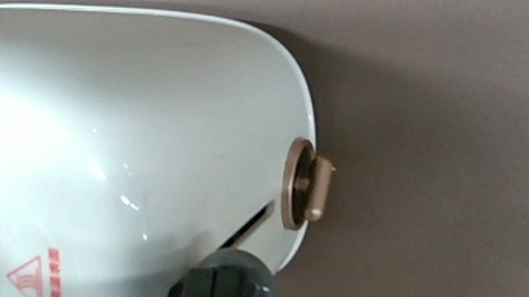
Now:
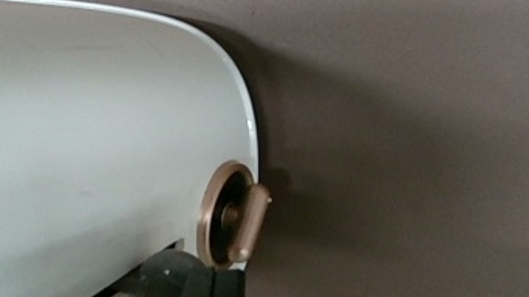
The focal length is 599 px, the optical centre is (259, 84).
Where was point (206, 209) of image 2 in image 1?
[287, 178]
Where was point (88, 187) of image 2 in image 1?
[220, 155]
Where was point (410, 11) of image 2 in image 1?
[439, 8]
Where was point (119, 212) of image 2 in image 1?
[238, 176]
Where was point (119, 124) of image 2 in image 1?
[230, 106]
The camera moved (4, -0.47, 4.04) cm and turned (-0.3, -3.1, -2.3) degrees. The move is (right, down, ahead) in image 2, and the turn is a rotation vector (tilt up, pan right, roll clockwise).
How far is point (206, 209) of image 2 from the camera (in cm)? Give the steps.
In image 1: (287, 178)
Lens distortion: small
With the camera's turn undone = (287, 178) rotated by (0.3, 3.1, 2.3) degrees = (316, 177)
Parallax in x = 316 - 206 = 110 px
Pixels from centre = 316 - 259 = 57 px
Depth = (focal length · move right - pixels from centre · move ahead) / parallax = (599 · 4 - 57 · 4.04) / 110 = (2396 - 230.28) / 110 = 2165.72 / 110 = 19.7 cm
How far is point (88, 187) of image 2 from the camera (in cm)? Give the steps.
In image 1: (220, 155)
Lens distortion: small
With the camera's turn undone = (220, 155) rotated by (0.3, 3.1, 2.3) degrees = (250, 151)
Parallax in x = 250 - 88 = 162 px
Pixels from centre = 250 - 259 = -9 px
Depth = (focal length · move right - pixels from centre · move ahead) / parallax = (599 · 4 - (-9) · 4.04) / 162 = (2396 - (-36.36)) / 162 = 2432.36 / 162 = 15.0 cm
